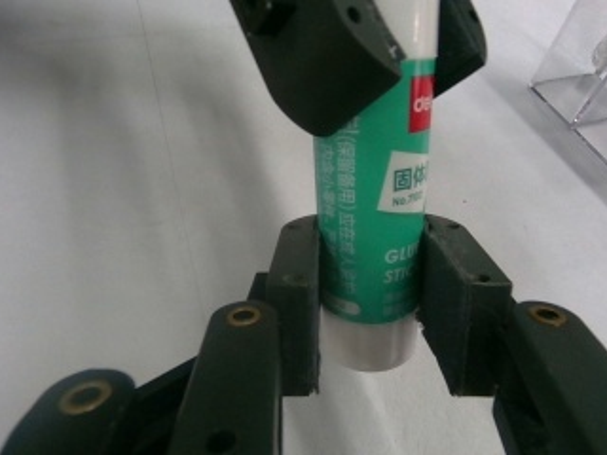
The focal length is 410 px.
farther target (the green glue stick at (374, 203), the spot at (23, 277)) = the spot at (23, 277)
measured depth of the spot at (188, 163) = 0.19 meters
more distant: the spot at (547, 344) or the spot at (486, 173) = the spot at (486, 173)
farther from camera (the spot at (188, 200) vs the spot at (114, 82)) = the spot at (114, 82)
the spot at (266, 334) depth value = 0.06 meters
